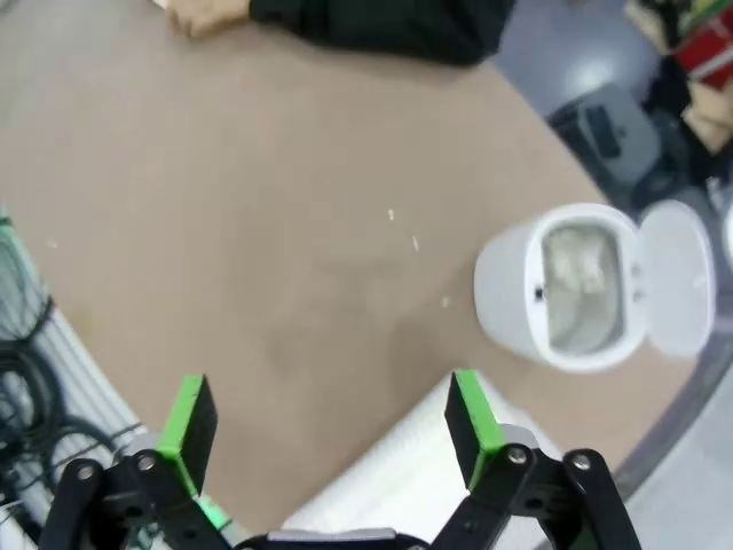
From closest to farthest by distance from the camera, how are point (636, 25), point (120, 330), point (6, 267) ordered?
1. point (120, 330)
2. point (6, 267)
3. point (636, 25)

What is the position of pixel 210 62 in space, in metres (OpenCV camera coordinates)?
(-0.190, -0.269, 0.430)

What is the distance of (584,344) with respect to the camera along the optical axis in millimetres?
358

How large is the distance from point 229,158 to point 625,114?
1.097m

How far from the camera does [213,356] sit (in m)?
0.429

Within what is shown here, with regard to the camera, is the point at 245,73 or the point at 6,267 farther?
the point at 6,267

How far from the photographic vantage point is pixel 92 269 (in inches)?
16.60

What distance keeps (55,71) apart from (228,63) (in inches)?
11.13

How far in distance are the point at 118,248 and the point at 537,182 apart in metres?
0.494

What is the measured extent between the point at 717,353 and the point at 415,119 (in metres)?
1.893

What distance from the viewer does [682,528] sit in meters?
0.979

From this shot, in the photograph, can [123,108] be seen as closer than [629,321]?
No

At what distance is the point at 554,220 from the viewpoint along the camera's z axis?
1.024ft

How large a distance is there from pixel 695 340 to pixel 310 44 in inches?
19.21

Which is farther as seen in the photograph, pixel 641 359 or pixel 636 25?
pixel 636 25

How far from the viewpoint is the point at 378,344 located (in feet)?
1.438

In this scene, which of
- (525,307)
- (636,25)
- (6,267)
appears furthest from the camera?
(636,25)

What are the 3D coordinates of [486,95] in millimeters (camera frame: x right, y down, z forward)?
(141, -225, 448)

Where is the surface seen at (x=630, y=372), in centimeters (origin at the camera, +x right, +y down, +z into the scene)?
(33.9, 11.3, 45.7)

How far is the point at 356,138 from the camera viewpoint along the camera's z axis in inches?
17.29

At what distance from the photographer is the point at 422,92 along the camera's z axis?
0.444m

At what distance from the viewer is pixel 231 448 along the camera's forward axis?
42.8 centimetres

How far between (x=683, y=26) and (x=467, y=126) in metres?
2.094
